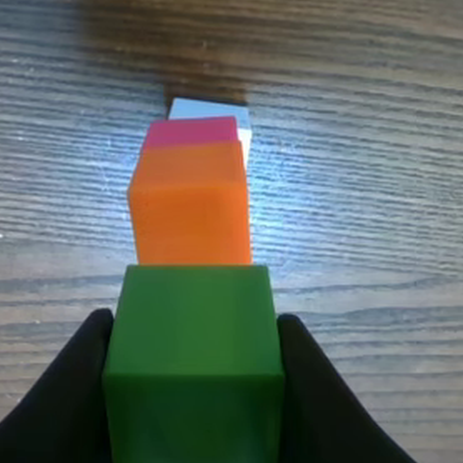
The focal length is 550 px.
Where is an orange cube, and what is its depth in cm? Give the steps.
Pixel: (190, 200)
Edges: (129, 209), (247, 202)
Apparent size = √((247 − 129)² + (209 − 202)²) = 118 px
True size ≈ 2.6 cm
Depth = focal length × true size / apparent size = 550 × 2.6 / 118 = 12.1 cm
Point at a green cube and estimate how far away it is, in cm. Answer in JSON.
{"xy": [190, 353], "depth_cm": 8.0}
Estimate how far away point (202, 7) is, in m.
0.18
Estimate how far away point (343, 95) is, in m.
0.19
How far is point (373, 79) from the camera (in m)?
0.19
